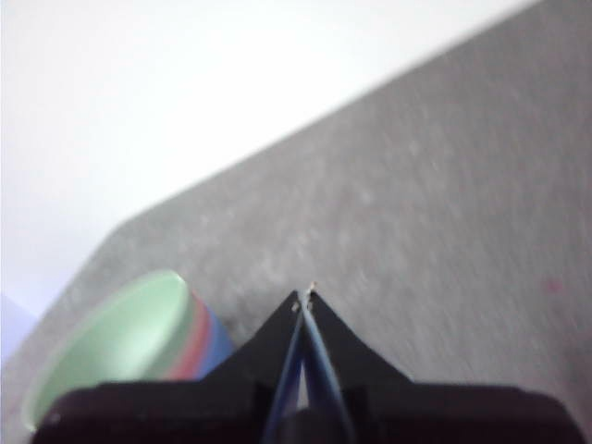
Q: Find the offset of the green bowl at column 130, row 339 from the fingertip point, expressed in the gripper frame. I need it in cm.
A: left by 17.3 cm / down by 19.2 cm / forward by 23.5 cm
